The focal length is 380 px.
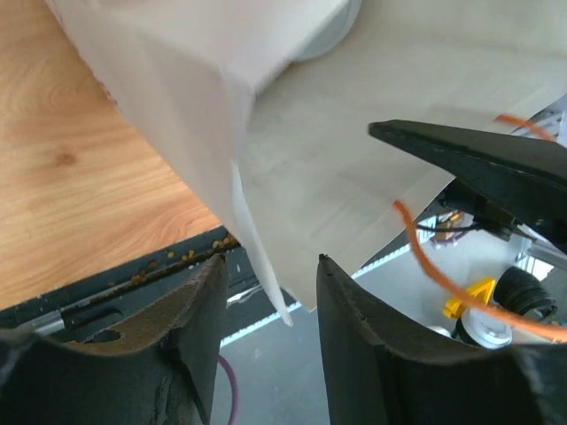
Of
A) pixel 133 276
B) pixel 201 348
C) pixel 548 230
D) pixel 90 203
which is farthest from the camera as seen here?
pixel 133 276

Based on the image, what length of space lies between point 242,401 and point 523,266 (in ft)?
2.28

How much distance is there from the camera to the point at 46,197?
1.072 feet

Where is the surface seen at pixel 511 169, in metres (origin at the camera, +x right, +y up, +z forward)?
(0.071, 0.013, 0.121)

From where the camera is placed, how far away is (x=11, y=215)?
31.8cm

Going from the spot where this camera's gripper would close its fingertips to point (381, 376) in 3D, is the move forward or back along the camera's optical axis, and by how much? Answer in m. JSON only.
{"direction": "back", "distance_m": 0.088}

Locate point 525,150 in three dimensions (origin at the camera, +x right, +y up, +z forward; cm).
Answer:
(8.3, 2.1, 13.1)

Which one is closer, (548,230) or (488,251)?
(548,230)

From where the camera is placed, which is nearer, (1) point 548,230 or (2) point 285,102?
(1) point 548,230

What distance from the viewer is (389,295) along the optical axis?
0.64m

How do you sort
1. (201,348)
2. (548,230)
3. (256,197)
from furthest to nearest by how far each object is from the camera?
(256,197)
(548,230)
(201,348)

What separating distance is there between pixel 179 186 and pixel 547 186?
0.33 m

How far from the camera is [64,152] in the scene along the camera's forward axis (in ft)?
1.06

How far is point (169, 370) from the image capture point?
2.50 inches

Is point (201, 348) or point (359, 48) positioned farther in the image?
point (359, 48)

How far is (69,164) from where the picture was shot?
32.8 centimetres

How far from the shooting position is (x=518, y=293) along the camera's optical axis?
2.603ft

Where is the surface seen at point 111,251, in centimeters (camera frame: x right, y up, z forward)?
(-17.0, -3.8, 37.3)

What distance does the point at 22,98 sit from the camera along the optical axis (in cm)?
29.5

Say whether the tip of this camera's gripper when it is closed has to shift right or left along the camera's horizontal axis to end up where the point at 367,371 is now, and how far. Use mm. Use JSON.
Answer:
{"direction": "right", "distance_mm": 20}

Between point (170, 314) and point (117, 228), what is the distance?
1.032 ft

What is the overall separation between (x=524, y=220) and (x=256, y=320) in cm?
41.7

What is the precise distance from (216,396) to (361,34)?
0.47 m

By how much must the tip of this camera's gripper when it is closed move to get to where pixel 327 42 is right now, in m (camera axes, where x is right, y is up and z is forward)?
(0.037, 0.145, 0.135)

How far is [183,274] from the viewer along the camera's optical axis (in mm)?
423

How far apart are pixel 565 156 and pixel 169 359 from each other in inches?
5.54

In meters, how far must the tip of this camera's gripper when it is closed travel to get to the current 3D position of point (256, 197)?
0.08
